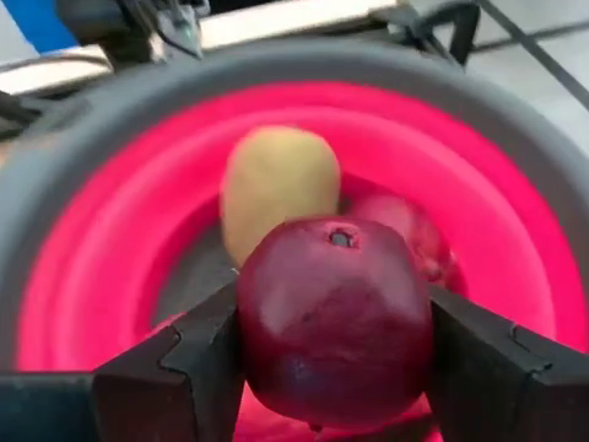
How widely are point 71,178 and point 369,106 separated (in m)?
0.13

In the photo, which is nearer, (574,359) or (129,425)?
(129,425)

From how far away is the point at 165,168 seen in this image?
0.18 metres

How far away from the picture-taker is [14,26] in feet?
7.58

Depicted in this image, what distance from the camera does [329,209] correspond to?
173 mm

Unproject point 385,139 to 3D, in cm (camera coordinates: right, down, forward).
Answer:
(4.1, -3.7, 18.2)

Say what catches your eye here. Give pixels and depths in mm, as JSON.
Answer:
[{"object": "pale olive-brown oval fruit", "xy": [277, 182], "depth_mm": 160}, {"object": "dark red toy apple", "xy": [333, 322], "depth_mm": 71}]

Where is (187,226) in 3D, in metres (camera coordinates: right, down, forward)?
(-0.054, 0.003, 0.197)

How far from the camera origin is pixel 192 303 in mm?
194

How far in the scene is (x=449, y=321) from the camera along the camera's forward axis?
79 mm

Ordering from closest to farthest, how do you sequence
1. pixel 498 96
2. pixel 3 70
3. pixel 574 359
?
1. pixel 574 359
2. pixel 498 96
3. pixel 3 70

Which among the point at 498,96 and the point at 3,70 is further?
the point at 3,70

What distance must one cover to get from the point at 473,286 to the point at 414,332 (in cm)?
9.6

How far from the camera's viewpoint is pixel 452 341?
0.257 ft

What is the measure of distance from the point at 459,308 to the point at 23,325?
0.422 feet

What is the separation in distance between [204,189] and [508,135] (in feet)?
0.44

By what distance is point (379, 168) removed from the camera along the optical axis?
0.613ft

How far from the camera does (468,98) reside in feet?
0.52
